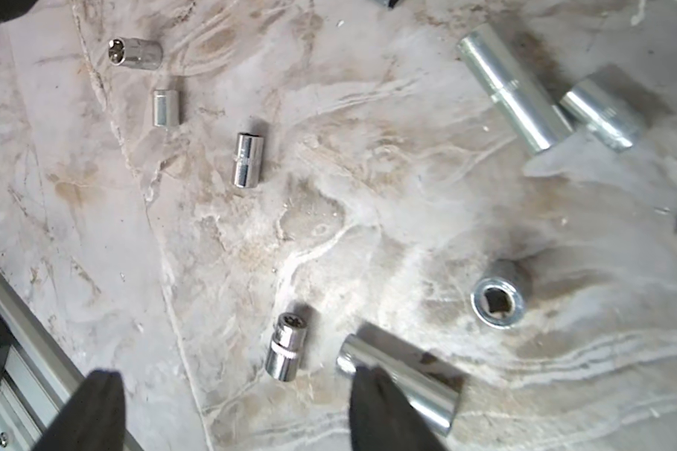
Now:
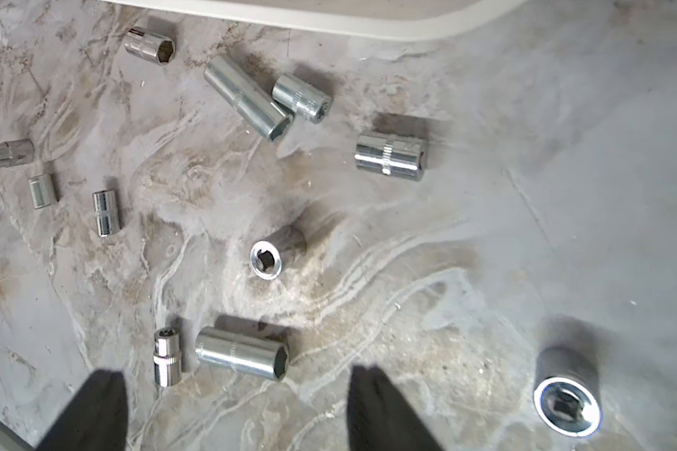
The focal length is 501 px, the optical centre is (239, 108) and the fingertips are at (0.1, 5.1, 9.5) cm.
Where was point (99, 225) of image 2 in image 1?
[236, 171]
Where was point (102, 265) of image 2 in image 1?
[219, 214]
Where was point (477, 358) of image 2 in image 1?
out of view
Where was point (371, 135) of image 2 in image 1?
out of view
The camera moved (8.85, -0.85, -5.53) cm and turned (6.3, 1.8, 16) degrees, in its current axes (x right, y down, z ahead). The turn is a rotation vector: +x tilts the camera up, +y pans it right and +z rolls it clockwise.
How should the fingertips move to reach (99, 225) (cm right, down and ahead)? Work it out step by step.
Same point in image 1: (236, 171)
Lens distortion: small
Corrected for the turn = (236, 171) rotated by (-6.3, -1.8, -16) degrees = (246, 228)
Disparity in x = 246 - 99 = 147 px
Pixels from centre = 246 - 239 = 7 px
Depth = (focal length × move right - pixels from centre × move ahead) / disparity = (501 × 8.85 - 7 × (-5.53)) / 147 = (4433.85 - (-38.71)) / 147 = 4472.56 / 147 = 30.4 cm
Right of the camera ≈ -8.5 cm
Down from the camera ≈ 6.6 cm
Offset = (right, down, depth) - fingertips = (-8.5, 6.6, 30.4) - (0.1, 5.1, 9.5) = (-8.6, 1.5, 20.9) cm
Between the fingers? no
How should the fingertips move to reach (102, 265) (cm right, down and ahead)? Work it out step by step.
Same point in image 1: (219, 214)
Lens distortion: small
Corrected for the turn = (219, 214) rotated by (-6.3, -1.8, -16) degrees = (241, 276)
Disparity in x = 241 - 102 = 139 px
Pixels from centre = 241 - 239 = 2 px
Depth = (focal length × move right - pixels from centre × move ahead) / disparity = (501 × 8.85 - 2 × (-5.53)) / 139 = (4433.85 - (-11.06)) / 139 = 4444.91 / 139 = 32.0 cm
Right of the camera ≈ -8.7 cm
Down from the camera ≈ 9.3 cm
Offset = (right, down, depth) - fingertips = (-8.7, 9.3, 32.0) - (0.1, 5.1, 9.5) = (-8.8, 4.2, 22.5) cm
Between the fingers? no
